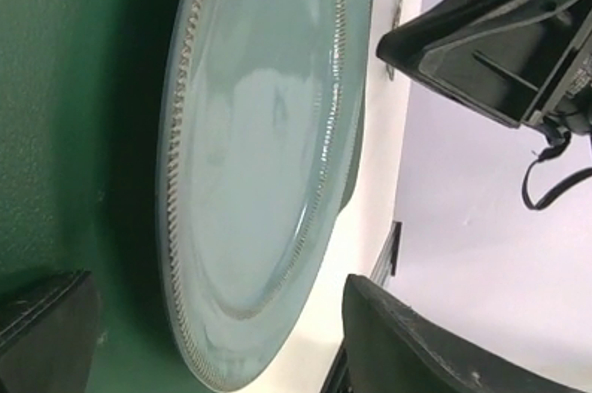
Do you need to move left to be aligned with the plate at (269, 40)?

No.

Report the distance the plate lies ahead of the fingertips along the gripper's heading.

11.6 centimetres.

